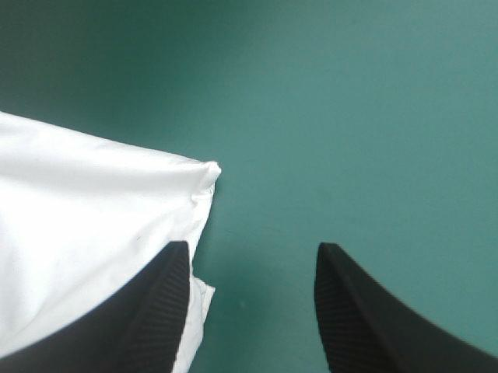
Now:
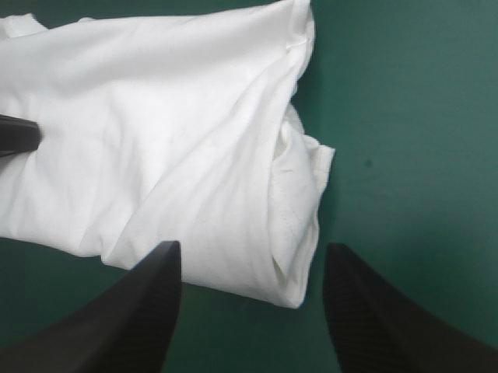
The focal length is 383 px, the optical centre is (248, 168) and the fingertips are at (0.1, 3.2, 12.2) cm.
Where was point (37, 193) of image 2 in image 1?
out of view
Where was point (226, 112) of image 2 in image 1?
[126, 244]
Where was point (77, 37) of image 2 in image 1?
out of view
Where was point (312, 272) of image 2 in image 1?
out of view
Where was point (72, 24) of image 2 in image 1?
out of view
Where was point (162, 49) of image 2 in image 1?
[64, 166]
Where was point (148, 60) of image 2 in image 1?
[45, 171]
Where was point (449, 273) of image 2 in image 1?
out of view
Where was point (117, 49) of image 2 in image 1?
[9, 151]
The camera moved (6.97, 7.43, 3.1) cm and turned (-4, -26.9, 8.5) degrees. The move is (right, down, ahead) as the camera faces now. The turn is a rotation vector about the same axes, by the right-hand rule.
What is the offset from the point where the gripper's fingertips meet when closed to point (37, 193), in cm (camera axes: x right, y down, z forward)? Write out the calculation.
Same point in image 1: out of view, so can't triangulate
Depth ≈ 32.3 cm
Right of the camera ≈ -17.5 cm
Down from the camera ≈ 2.1 cm
From the fingertips = (right, down, depth) - fingertips = (-17.5, 2.1, 32.3) - (0.1, 3.2, 12.2) = (-17.6, -1.1, 20.1) cm
Between the fingers? no
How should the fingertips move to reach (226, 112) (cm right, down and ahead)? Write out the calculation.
Same point in image 1: (126, 244)
Lens distortion: small
Without the rotation = (126, 244) rotated by (4, 26.9, -8.5) degrees = (320, 218)
Shift in y = 218 - 112 = 106 px
Pixels from centre = 218 - 168 = 50 px
Depth = (focal length × move down - pixels from centre × move ahead) / shift = (383 × 7.43 - 50 × 3.1) / 106 = (2845.69 - 155) / 106 = 2690.69 / 106 = 25.4 cm
Right of the camera = (x - centre x) × depth / focal length = (226 - 248) × 25.4 / 383 = -1.5 cm
Down from the camera = (y - centre y) × depth / focal length = (112 - 168) × 25.4 / 383 = -3.7 cm
From the fingertips = (right, down, depth) - fingertips = (-1.5, -3.7, 25.4) - (0.1, 3.2, 12.2) = (-1.6, -6.9, 13.2) cm
Between the fingers? no
